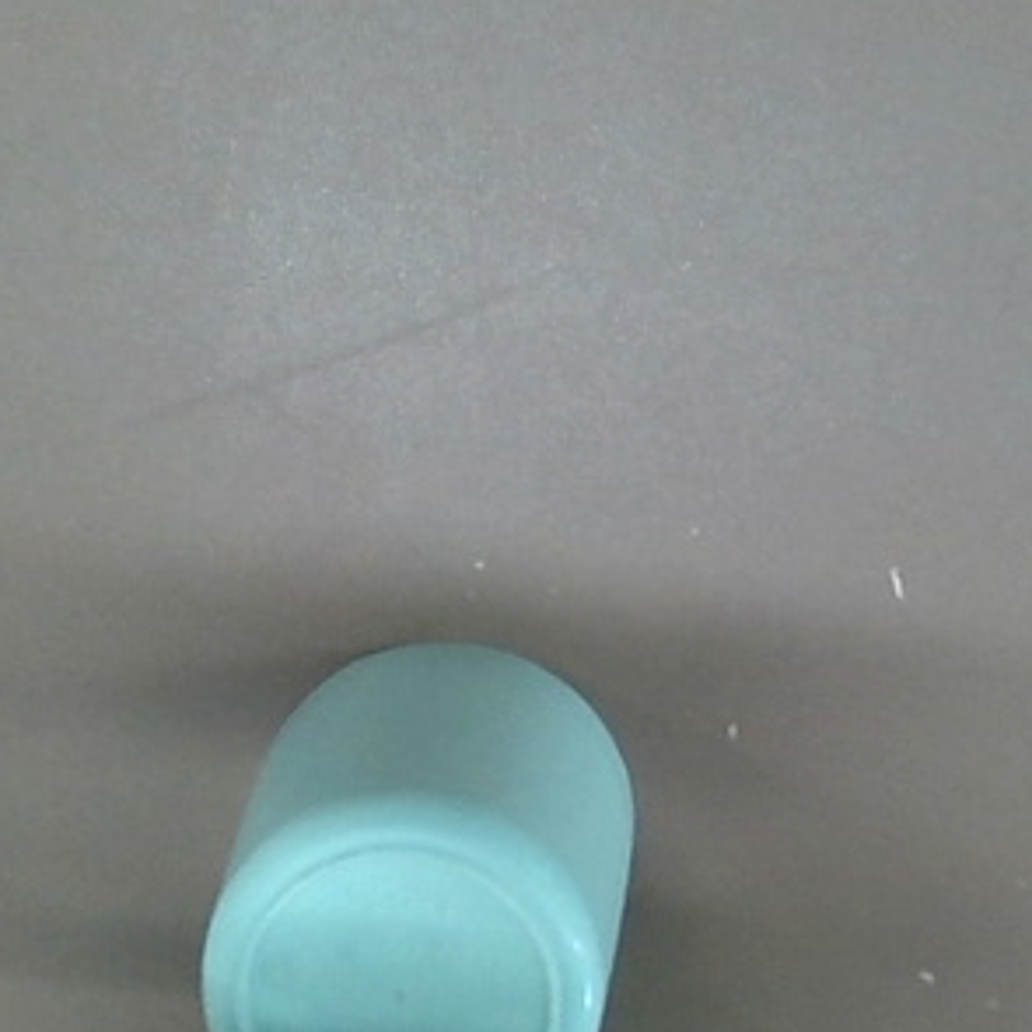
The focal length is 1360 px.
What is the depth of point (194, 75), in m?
0.249
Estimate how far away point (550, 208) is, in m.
0.251
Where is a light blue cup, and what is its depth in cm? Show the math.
Location: (414, 935)
Endpoints: (228, 870), (612, 947)
Span in the image = √((612 − 228)² + (947 − 870)²) = 392 px
True span ≈ 5.5 cm
Depth = focal length × true span / span in the image = 1360 × 5.5 / 392 = 19.1 cm
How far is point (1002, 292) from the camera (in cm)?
25.2
